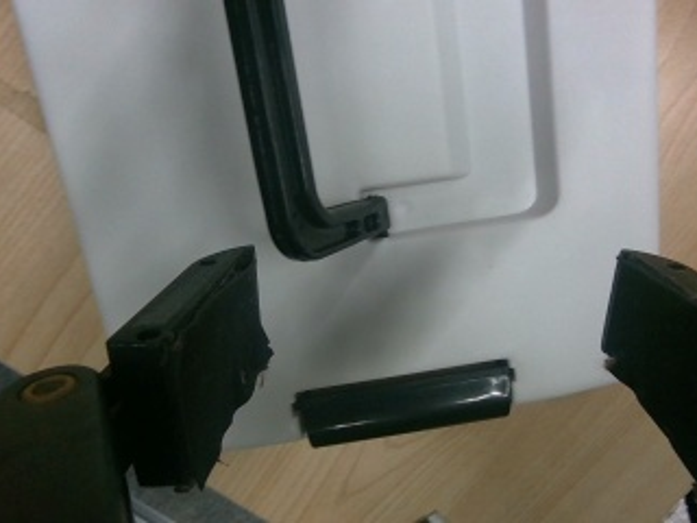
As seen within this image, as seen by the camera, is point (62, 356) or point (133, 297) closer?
point (133, 297)

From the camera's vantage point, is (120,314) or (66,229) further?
(66,229)

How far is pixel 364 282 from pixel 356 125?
0.047 metres

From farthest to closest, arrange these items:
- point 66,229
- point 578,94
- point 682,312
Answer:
1. point 66,229
2. point 578,94
3. point 682,312

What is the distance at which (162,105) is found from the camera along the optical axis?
0.137 metres

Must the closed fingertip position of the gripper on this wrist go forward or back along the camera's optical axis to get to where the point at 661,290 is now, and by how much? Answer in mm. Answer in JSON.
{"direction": "back", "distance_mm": 32}

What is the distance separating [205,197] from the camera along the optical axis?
5.56 inches

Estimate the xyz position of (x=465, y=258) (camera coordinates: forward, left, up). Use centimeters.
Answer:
(14.3, -3.6, 0.1)

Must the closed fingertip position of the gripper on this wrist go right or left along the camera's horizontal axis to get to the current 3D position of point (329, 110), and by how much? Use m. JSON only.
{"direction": "left", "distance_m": 0.025}

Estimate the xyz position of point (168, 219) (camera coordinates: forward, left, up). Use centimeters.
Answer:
(14.3, 5.2, 1.2)

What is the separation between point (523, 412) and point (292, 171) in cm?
13.7

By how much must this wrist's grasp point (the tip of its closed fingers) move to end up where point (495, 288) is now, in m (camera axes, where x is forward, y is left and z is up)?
(0.033, -0.026, -0.002)

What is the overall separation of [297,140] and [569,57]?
0.087 meters

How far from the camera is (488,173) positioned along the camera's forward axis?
0.458ft

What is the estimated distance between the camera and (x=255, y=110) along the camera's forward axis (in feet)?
0.312

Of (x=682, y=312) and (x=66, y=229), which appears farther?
(x=66, y=229)

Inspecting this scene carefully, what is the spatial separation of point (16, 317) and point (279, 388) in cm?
10.0

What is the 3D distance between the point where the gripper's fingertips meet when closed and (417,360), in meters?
0.045

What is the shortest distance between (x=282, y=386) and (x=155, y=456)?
8.1cm

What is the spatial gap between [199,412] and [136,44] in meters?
0.107

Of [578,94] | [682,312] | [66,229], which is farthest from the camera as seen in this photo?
[66,229]

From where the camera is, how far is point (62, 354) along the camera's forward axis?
17.7 centimetres

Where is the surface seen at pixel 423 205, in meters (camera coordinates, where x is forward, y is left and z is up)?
(0.142, -0.023, 0.017)

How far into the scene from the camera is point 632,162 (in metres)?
0.135

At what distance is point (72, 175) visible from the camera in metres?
0.141

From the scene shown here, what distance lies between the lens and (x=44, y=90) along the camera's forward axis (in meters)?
0.137

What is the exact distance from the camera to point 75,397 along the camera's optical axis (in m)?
0.067
